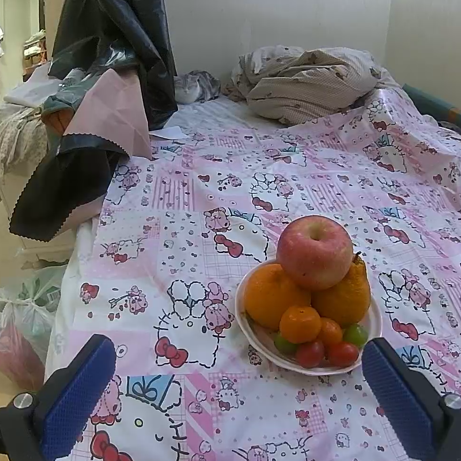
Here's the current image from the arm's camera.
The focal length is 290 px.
the red apple at (316, 251) how wide
I need it in mm. Answer in JSON.
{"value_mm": 80}
Which is the more faraway one, the white plate at (260, 338) or the pink cartoon-print cloth at (203, 445)? Answer in JSON.
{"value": "white plate"}
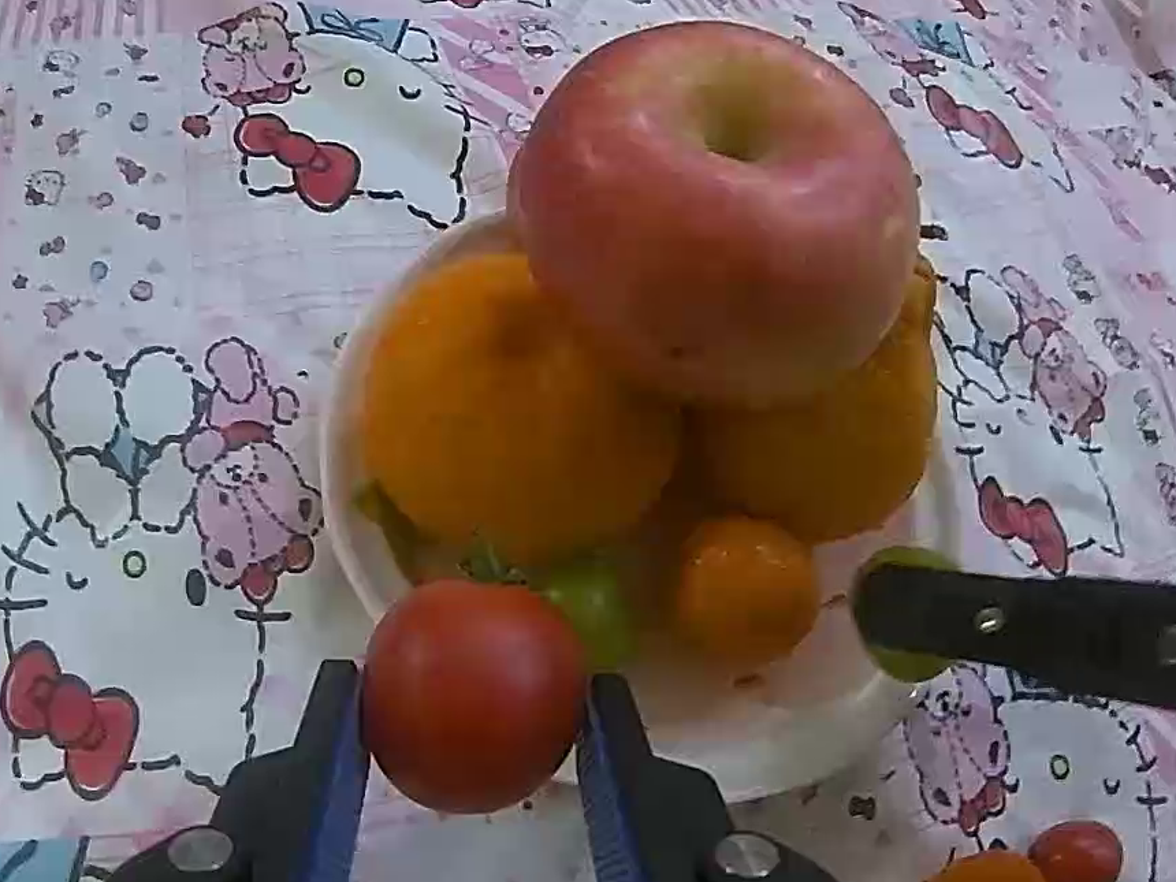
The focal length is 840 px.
Which is the more faraway one, the white shallow plate at (771, 729) or the small red tomato at (475, 674)? Answer in JSON.
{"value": "white shallow plate"}
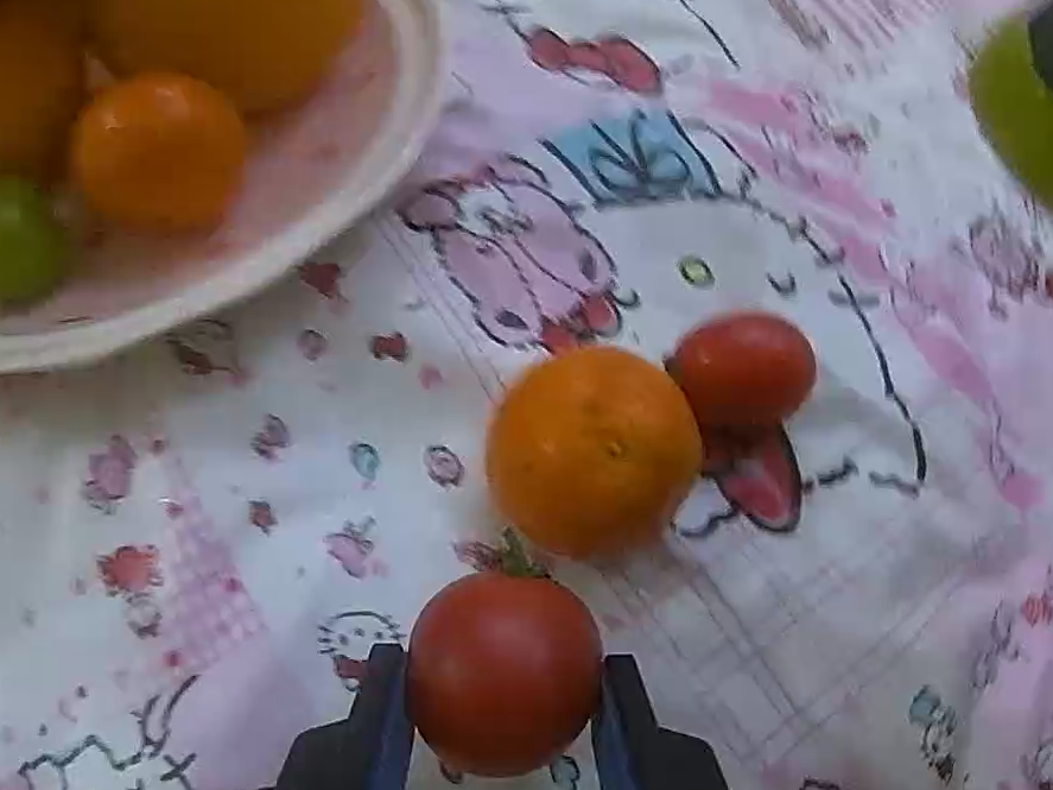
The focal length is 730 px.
Which is the more faraway one, the small red tomato at (505, 656) or the white shallow plate at (332, 157)? Answer in JSON.
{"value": "white shallow plate"}
